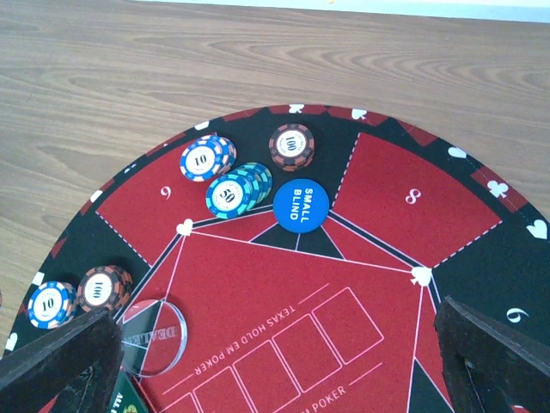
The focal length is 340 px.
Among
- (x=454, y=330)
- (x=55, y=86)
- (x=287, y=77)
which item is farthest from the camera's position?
(x=55, y=86)

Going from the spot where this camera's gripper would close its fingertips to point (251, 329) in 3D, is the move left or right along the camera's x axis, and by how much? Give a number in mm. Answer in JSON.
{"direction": "left", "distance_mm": 20}

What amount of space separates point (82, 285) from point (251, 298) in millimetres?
149

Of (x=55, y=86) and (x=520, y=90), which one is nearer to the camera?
(x=520, y=90)

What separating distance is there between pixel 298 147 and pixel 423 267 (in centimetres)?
14.1

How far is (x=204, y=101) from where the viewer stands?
1.156 feet

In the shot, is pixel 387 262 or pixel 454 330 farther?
pixel 387 262

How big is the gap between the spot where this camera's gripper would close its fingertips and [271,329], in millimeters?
182

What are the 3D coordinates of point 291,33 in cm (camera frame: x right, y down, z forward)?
(1.7, -18.6, 35.8)

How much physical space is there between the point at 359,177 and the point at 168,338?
209mm

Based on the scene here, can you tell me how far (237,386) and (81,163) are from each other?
276mm

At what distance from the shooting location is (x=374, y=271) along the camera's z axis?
265 mm

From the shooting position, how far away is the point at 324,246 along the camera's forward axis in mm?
278

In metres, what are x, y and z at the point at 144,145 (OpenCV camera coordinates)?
(-0.137, -0.065, 0.349)

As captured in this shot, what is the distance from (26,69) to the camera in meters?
0.423

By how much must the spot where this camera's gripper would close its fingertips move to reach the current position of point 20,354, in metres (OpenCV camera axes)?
(-0.051, -0.004, -0.030)

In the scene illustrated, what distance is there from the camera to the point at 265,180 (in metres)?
0.300

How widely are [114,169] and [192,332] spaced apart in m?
0.186

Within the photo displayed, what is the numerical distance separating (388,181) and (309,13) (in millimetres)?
212

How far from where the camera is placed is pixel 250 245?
0.954 feet

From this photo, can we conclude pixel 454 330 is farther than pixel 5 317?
No

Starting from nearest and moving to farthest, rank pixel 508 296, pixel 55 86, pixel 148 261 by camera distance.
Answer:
pixel 508 296 → pixel 148 261 → pixel 55 86

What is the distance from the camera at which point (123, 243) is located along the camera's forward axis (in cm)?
31.5

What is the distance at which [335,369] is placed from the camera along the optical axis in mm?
248

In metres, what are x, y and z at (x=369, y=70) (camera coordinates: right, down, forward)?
(0.090, -0.133, 0.326)

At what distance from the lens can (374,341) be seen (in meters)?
0.249

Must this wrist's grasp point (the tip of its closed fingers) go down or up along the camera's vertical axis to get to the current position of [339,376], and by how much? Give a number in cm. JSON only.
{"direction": "down", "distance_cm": 9.1}
